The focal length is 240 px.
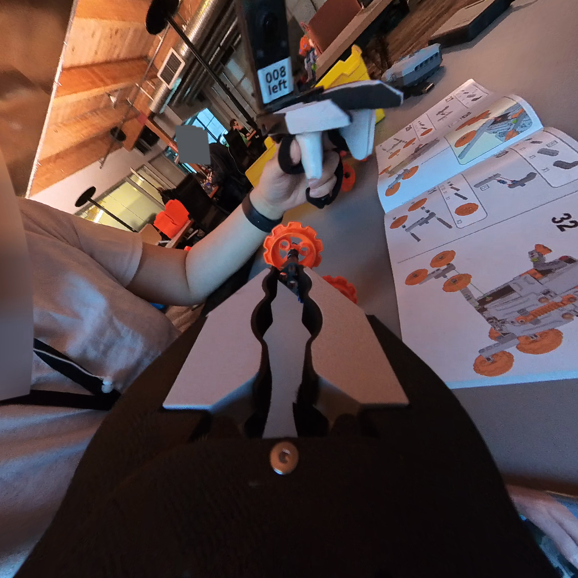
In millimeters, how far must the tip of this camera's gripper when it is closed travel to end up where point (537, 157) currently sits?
187

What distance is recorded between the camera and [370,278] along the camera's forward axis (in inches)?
8.56

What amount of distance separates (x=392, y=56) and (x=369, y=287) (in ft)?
16.05

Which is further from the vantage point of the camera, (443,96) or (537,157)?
(443,96)

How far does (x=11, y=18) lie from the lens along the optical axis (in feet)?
6.85

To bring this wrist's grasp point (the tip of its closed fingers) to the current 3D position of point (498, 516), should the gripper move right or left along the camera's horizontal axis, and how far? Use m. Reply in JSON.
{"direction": "right", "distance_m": 0.041}

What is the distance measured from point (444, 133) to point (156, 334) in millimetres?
452

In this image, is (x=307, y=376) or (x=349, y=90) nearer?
(x=307, y=376)

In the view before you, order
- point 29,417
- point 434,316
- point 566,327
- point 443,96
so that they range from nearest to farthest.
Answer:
point 566,327
point 434,316
point 29,417
point 443,96

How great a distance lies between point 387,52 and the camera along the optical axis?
213.3cm

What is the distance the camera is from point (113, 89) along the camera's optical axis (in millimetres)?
4719

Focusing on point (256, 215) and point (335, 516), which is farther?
point (256, 215)

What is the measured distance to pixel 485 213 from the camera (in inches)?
6.71

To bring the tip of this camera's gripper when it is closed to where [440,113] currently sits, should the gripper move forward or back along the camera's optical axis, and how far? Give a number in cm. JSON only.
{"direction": "forward", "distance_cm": 14.9}

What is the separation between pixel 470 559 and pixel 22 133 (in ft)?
14.70

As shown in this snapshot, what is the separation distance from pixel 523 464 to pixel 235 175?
3.79 m

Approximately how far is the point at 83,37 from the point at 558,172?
20.905 feet

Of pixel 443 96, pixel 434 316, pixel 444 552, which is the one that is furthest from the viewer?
pixel 443 96

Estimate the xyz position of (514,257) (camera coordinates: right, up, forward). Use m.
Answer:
(0.133, 0.019, 0.143)

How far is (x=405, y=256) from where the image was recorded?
19.9 cm

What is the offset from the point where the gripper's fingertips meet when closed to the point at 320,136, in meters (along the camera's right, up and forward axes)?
(0.028, 0.115, 0.050)

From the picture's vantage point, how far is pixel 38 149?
299.3cm

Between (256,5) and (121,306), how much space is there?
0.37m

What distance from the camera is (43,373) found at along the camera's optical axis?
26.2 centimetres

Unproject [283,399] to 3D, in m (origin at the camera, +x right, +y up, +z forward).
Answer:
(-0.005, -0.093, 0.204)

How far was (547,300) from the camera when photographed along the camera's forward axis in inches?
4.76

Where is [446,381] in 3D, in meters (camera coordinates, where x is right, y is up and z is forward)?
(0.085, -0.050, 0.131)
